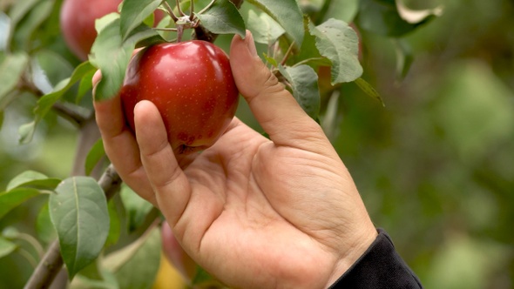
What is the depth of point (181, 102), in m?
1.11
